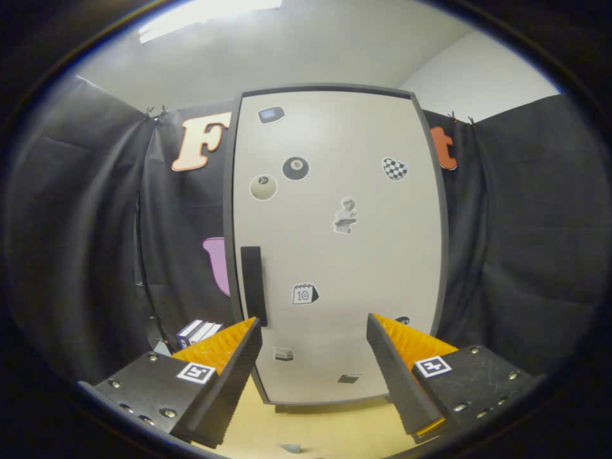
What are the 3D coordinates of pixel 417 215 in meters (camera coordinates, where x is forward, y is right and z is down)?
(0.329, 0.194, -0.031)

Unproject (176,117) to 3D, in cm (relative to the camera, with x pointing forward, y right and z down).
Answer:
(79.0, -69.1, -68.7)

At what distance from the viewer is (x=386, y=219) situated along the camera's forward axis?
0.331 meters

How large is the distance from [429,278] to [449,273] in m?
0.740

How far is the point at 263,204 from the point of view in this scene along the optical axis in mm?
337

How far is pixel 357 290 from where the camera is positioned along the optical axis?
1.075 ft

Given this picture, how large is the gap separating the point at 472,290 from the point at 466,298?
2.68 inches

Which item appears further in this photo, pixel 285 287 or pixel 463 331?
pixel 463 331

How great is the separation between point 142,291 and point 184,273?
9.80 inches

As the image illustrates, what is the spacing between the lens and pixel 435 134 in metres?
0.842

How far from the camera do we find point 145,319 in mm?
649

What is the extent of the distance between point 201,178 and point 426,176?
0.816 meters

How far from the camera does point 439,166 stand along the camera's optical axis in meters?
0.329

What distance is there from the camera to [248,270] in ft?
1.047

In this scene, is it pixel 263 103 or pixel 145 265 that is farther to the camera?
pixel 145 265

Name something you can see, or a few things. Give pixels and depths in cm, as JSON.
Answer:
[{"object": "checkered heart", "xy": [394, 169], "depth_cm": 33.4}, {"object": "pale ball", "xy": [262, 187], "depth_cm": 33.9}, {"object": "cabinet", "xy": [341, 255], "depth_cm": 33.0}, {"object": "dark vertical handle", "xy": [253, 284], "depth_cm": 31.7}, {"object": "small box", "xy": [198, 333], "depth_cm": 52.4}, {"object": "eight-ball", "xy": [296, 168], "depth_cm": 33.9}]

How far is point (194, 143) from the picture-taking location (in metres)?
0.790

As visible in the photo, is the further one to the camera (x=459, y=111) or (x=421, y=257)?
(x=459, y=111)
